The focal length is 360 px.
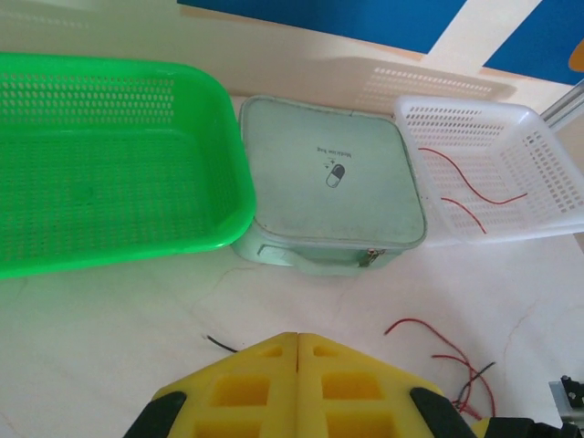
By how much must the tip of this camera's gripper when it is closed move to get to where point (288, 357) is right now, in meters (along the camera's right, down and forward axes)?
(-0.002, -0.005, -0.016)

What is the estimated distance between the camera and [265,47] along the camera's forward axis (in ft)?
1.847

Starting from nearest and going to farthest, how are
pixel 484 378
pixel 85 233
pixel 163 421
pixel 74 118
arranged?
pixel 163 421
pixel 85 233
pixel 74 118
pixel 484 378

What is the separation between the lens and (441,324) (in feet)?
1.716

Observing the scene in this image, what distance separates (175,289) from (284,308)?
0.450ft

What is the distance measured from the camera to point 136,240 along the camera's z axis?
44.0 centimetres

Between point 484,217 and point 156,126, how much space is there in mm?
576

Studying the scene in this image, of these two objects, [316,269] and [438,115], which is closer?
[316,269]

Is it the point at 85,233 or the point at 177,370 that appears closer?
the point at 177,370

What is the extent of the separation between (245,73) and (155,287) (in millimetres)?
380

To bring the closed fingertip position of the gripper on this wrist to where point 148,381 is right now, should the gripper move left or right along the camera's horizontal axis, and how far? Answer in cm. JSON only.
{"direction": "left", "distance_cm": 15.5}

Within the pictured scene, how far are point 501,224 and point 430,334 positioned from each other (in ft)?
0.922

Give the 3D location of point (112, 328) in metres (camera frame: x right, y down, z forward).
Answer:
(-0.198, 0.121, 0.391)

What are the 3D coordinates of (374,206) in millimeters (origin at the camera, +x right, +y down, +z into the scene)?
(108, -16, 474)

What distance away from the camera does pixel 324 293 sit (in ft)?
1.606

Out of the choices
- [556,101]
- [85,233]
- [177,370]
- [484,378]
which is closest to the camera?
[177,370]

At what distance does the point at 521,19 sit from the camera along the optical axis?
0.583 m

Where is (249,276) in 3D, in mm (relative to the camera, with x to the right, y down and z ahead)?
(-56, 76, 467)

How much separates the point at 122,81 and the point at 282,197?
0.827 feet

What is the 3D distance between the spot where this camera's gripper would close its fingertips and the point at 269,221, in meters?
0.320

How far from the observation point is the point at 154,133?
1.694 ft

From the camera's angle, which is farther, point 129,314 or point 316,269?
point 316,269

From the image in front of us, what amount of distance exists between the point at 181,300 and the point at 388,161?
337 millimetres

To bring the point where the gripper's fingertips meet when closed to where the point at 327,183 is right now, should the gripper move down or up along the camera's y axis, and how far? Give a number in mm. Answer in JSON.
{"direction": "up", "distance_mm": 80}

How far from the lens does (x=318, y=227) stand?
0.431 m

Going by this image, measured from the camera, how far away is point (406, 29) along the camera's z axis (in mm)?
570

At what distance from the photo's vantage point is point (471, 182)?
0.681 metres
